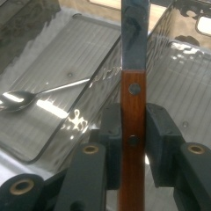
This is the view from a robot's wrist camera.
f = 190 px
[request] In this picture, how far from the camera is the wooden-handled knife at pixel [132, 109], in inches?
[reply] 3.4 in
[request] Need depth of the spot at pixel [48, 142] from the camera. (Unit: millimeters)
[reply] 167 mm
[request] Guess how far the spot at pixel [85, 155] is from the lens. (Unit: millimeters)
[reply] 64 mm
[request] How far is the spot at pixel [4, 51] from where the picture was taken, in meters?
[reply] 0.279 m
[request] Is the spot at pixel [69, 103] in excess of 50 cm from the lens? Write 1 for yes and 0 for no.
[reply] 0
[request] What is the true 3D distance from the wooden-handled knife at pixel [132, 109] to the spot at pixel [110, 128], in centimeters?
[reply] 1.8 cm
